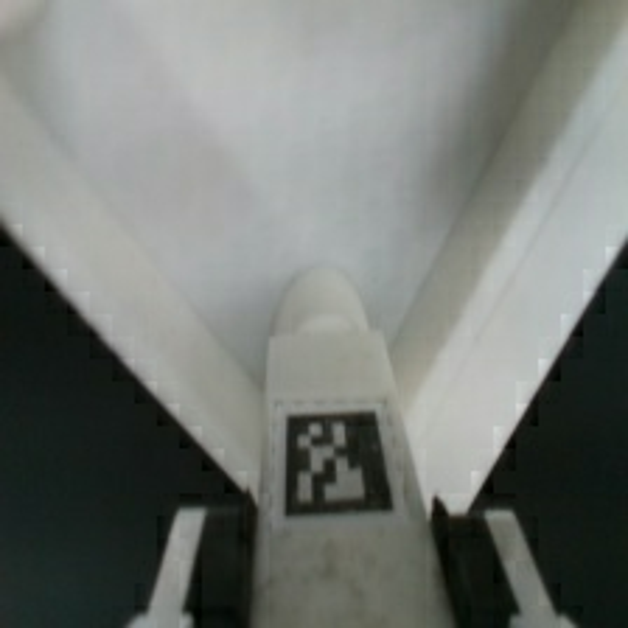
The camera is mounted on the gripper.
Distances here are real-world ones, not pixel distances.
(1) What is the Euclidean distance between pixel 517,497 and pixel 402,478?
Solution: 4.4 inches
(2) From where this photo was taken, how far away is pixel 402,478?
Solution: 3.1 inches
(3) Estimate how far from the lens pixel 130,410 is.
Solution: 6.1 inches
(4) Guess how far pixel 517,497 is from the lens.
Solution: 6.6 inches
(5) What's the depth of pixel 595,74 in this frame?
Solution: 4.5 inches
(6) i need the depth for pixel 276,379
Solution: 3.7 inches
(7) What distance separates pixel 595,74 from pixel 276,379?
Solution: 3.6 inches
